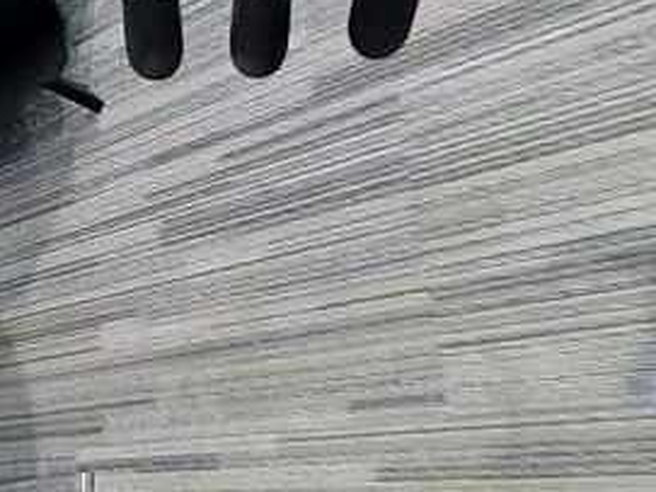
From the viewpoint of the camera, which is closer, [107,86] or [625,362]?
[625,362]

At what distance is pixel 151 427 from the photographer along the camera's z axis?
78.0 centimetres

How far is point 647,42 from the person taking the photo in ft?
2.043

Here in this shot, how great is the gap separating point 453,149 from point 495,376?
0.183 metres

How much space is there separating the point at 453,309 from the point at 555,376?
8.4cm

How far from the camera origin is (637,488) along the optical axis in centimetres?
58.8

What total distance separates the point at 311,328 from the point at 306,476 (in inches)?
5.02

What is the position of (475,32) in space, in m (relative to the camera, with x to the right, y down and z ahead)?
(0.116, -0.177, 0.684)

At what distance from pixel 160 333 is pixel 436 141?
333 mm

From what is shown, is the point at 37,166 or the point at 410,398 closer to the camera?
the point at 410,398

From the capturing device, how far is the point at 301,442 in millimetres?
702

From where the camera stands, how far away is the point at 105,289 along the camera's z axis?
2.751 feet

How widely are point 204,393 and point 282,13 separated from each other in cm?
63.8

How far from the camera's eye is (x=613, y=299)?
608 mm

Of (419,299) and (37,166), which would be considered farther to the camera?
(37,166)

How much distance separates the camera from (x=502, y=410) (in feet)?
2.071

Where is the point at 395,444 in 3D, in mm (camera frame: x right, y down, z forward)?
(50, 160, 664)

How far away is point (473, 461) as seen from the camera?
0.636 meters

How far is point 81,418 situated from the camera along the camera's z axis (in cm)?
82.3

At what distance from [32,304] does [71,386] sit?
123mm

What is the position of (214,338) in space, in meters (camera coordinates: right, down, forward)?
(-0.110, 0.091, 0.761)
